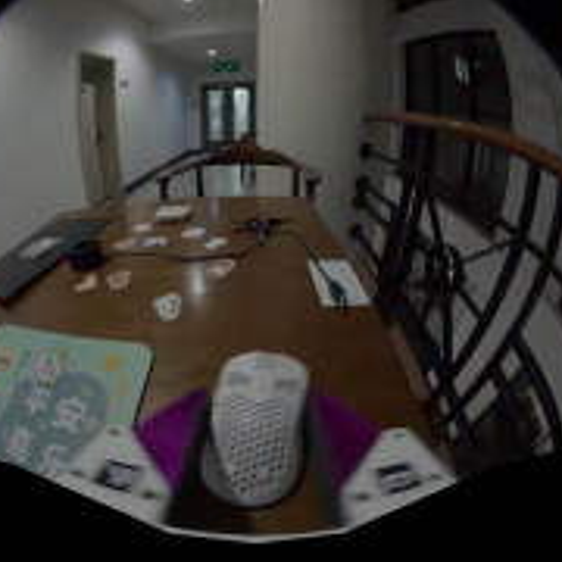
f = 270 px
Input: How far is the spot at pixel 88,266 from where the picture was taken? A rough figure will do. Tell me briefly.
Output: It's roughly 341 mm from the lens.
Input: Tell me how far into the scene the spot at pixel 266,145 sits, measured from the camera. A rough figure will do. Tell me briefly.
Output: 1537 mm from the camera.
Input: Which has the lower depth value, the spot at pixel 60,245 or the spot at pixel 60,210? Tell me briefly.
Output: That's the spot at pixel 60,245.
